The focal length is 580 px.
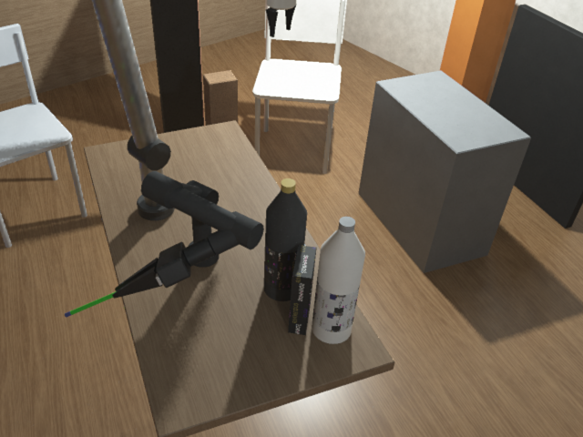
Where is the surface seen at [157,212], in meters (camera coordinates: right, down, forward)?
(-0.357, -0.016, 1.528)

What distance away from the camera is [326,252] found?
113.3cm

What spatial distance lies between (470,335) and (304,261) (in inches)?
57.15

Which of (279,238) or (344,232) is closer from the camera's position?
(344,232)

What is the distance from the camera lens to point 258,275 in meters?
1.415

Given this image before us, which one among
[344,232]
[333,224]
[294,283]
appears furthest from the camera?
[333,224]

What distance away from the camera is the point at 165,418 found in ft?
3.637

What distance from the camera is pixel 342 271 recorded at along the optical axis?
1128mm

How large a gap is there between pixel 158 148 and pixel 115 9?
362mm

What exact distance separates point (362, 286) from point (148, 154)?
1.430 m

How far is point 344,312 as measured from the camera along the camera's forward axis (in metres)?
1.209

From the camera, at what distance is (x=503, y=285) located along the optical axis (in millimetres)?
2646

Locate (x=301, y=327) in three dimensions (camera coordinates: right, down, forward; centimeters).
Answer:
(2.1, 23.6, 126.8)

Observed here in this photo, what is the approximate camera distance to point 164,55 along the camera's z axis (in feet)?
7.944

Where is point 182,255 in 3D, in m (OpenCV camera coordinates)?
(-0.220, 0.075, 1.166)

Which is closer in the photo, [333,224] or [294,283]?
[294,283]

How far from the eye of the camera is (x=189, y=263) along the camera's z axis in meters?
1.180

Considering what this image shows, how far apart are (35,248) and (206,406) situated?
1.859m

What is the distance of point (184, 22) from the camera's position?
7.776 feet

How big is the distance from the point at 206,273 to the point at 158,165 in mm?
300

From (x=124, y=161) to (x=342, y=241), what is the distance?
2.989ft

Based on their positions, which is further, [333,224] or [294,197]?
[333,224]

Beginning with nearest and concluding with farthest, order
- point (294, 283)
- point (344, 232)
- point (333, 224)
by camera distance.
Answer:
point (344, 232)
point (294, 283)
point (333, 224)
